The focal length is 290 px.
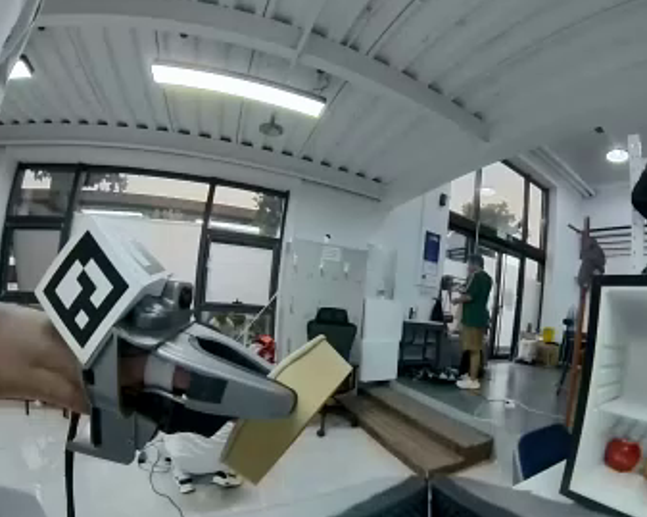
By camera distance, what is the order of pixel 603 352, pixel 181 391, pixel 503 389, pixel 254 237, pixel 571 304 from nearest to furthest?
1. pixel 181 391
2. pixel 603 352
3. pixel 503 389
4. pixel 254 237
5. pixel 571 304

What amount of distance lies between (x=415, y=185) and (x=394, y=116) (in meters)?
1.07

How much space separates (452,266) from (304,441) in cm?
344.5

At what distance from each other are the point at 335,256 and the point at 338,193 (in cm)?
97.9

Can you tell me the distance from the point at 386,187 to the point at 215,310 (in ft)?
8.71

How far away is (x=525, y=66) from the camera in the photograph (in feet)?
5.19

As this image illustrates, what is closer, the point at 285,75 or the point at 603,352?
the point at 603,352

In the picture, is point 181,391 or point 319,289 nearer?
point 181,391

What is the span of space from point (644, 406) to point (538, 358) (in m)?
5.14

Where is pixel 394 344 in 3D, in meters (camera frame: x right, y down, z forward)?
(0.840, 1.054, 3.400)

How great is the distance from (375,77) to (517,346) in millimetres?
4994

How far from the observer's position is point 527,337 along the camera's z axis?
435.4cm

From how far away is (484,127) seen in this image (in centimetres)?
230.2

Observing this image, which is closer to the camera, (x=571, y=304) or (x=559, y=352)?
(x=559, y=352)

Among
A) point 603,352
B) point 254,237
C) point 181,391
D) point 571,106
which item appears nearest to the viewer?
point 181,391

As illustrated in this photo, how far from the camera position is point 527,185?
5150 millimetres

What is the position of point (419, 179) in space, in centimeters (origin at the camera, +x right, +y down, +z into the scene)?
(108.3, -97.4, 337.9)

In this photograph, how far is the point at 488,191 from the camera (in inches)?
189.53

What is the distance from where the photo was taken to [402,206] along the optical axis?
160.30 inches

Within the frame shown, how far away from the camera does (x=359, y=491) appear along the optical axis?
3.09 inches

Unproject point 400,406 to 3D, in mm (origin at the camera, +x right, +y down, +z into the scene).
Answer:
(693, 1451, 2545)

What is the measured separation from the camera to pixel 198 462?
1.71 metres

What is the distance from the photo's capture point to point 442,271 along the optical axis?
4.11 m
